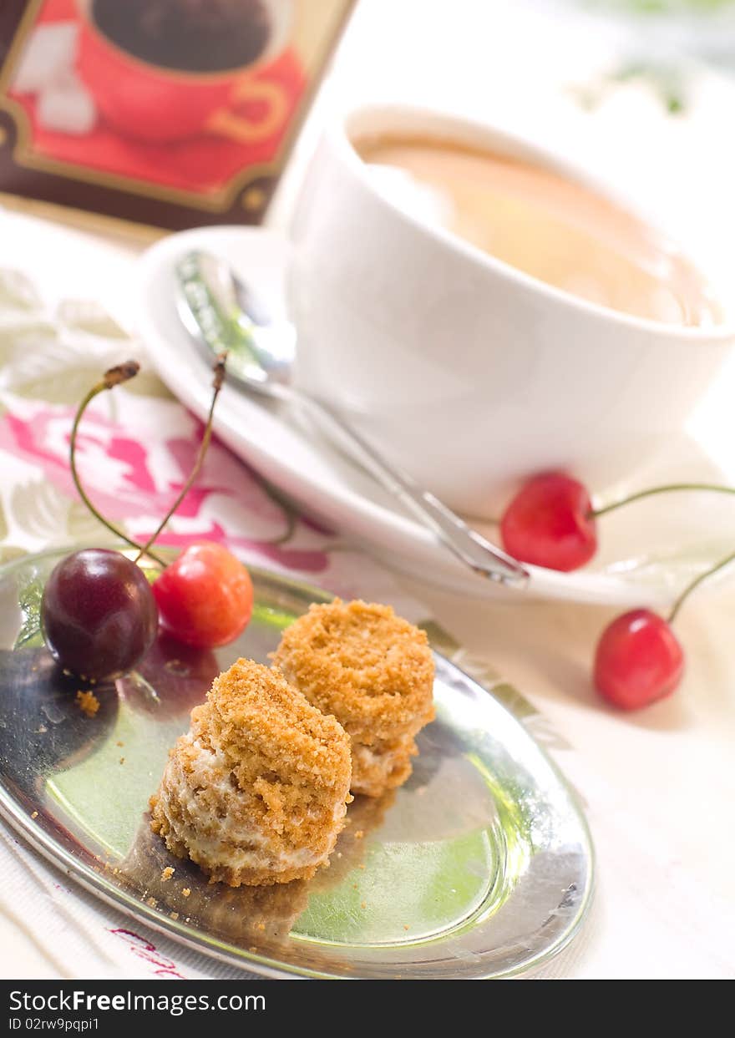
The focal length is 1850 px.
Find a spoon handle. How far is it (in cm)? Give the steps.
Position in the image: (428, 508)
Endpoints: (291, 390), (524, 585)
Size in the image = √((524 - 291)² + (585 - 390)²) = 304 px
Real size ≈ 6.6 cm
Depth = focal length · real size / size in the image = 1850 · 6.6 / 304 = 40.2 cm
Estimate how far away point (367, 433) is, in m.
0.429
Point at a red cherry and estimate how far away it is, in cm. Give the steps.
Position in the image: (637, 660)
Endpoints: (622, 709), (653, 612)
Size in the image = √((653 - 622)² + (709 - 612)²) = 102 px
Real size ≈ 2.2 cm
Depth = focal length · real size / size in the image = 1850 · 2.2 / 102 = 39.9 cm
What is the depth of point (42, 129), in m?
0.484
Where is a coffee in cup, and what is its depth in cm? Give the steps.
Position in the image: (543, 225)
Endpoints: (353, 141), (721, 312)
Size in the image = √((721 - 353)² + (312 - 141)²) = 406 px
Real size ≈ 9.6 cm
Depth = focal length · real size / size in the image = 1850 · 9.6 / 406 = 43.7 cm
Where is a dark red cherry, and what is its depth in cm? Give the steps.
Position in the image: (98, 614)
Endpoints: (93, 548), (103, 679)
Size in the image = √((103 - 93)² + (679 - 548)²) = 131 px
Real size ≈ 2.3 cm
Depth = focal length · real size / size in the image = 1850 · 2.3 / 131 = 32.5 cm
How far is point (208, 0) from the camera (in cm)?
46.8
